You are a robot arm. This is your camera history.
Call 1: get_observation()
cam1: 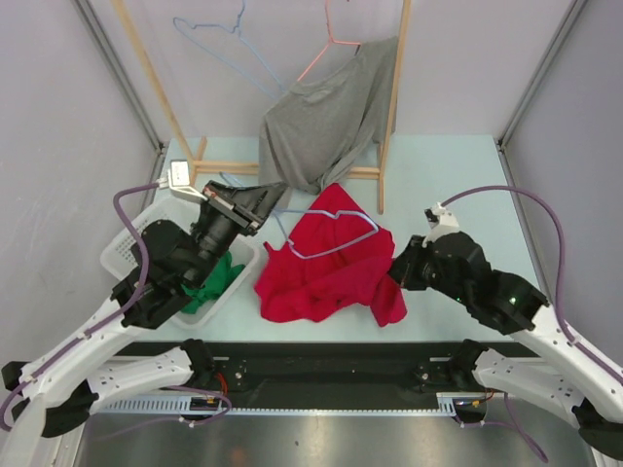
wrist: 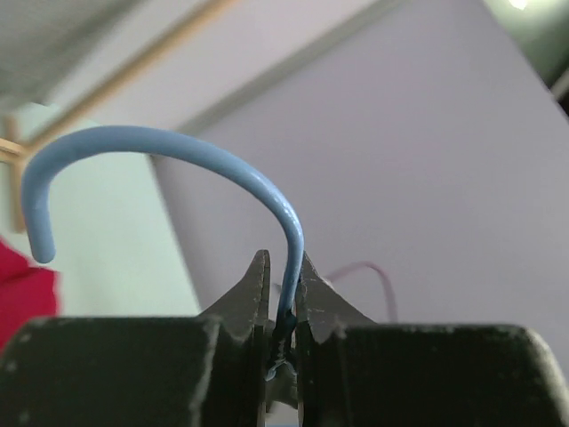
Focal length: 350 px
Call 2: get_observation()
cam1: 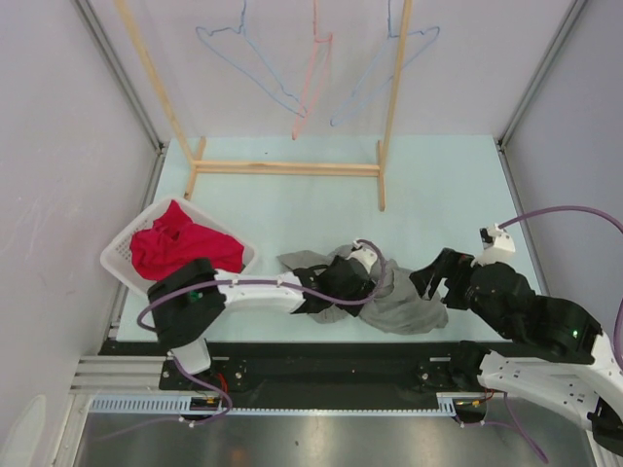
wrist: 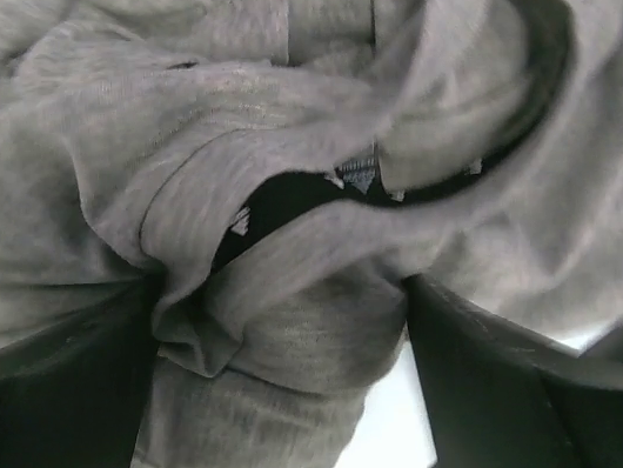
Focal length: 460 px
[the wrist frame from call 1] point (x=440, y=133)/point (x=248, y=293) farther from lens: point (x=440, y=133)
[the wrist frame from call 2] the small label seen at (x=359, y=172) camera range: 0.137 metres
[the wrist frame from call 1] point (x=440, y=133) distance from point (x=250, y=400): 0.847 metres
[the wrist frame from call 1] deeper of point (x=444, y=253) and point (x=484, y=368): point (x=444, y=253)
